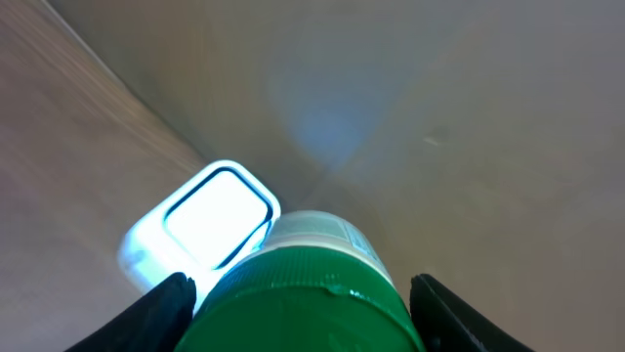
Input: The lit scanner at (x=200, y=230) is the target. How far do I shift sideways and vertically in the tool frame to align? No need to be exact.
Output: Left by 9 cm, down by 8 cm.
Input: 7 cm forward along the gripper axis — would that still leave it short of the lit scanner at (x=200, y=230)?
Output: Yes.
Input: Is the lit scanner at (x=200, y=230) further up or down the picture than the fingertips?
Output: Up.
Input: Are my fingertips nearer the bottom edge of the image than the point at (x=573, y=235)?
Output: Yes.
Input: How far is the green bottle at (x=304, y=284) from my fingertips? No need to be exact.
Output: 3 cm.
